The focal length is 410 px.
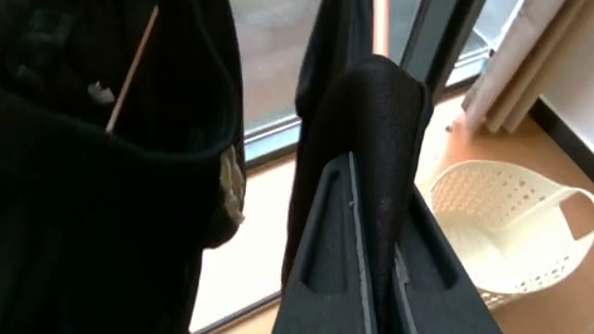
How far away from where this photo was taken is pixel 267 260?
47.67 inches

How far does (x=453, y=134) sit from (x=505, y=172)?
17.43 inches

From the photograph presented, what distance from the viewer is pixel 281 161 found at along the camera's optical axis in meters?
1.410

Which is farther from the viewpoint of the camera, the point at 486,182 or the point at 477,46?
the point at 477,46

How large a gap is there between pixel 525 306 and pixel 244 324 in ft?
2.707

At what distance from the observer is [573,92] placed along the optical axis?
132.4cm

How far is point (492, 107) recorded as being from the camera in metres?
1.405

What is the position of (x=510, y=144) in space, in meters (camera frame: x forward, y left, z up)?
(1.450, -0.788, 0.086)

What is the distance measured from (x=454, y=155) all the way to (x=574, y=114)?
435mm

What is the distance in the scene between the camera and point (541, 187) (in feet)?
3.364

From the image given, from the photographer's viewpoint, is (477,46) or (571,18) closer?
(571,18)

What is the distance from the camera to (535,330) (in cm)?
110.5

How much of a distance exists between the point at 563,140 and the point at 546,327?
0.689 m

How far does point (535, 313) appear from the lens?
1.133 metres

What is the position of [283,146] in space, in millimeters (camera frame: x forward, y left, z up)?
(1387, 43, 68)

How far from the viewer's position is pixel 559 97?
1.376 metres

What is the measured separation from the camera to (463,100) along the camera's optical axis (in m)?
1.555

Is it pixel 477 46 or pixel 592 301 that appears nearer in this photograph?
pixel 592 301

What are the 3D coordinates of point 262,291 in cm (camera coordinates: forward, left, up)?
(115.8, 9.4, -35.3)

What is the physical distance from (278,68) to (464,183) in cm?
64.0

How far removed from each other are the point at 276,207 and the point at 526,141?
953 mm
